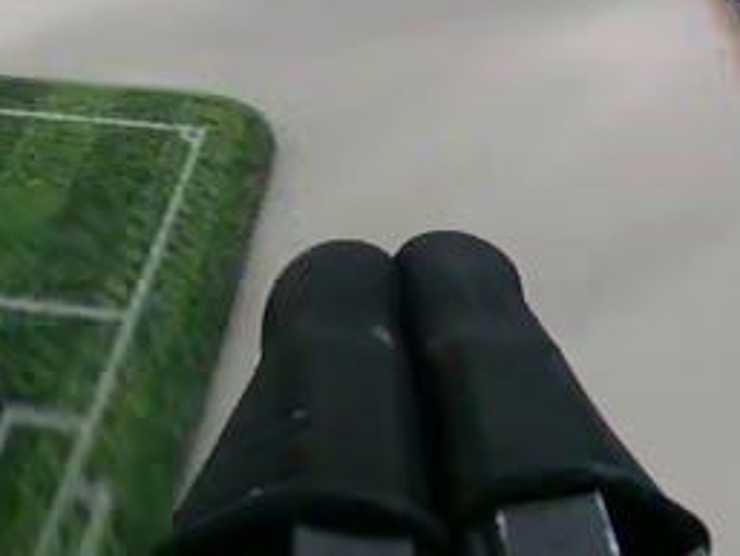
**Question:** How far does the camera sit from point 90,479 in inches? Roughly is fine.
**Answer:** Roughly 5 inches.

**Question:** camera to point 372,110 distance pls
Give it in inches. Roughly is fine.
**Answer:** Close to 8 inches.

**Question:** What is the true 3D distance from point 119,260 to point 433,116 in inches? Roughly is fine.
**Answer:** It's about 3 inches.

**Question:** What's the camera's distance to point 119,260 in inches? Roughly is fine.
**Answer:** About 7 inches from the camera.

**Question:** Estimate the distance from the camera to point 482,450. Give it in inches. Roughly is fine.
**Answer:** Close to 3 inches.

